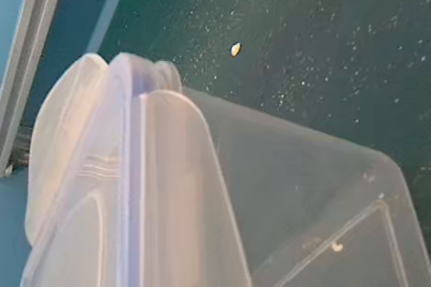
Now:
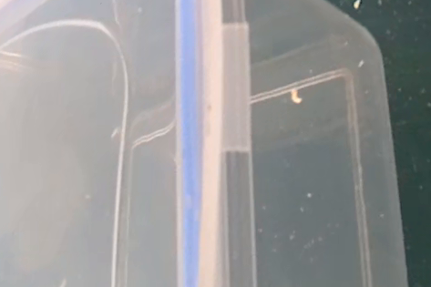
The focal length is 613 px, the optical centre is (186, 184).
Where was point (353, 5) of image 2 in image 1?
out of view
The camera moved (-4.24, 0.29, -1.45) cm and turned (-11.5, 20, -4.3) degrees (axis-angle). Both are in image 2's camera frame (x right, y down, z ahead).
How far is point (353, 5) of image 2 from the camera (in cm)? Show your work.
In image 1: out of view, so can't triangulate
Depth by eye ≈ 18.8 cm
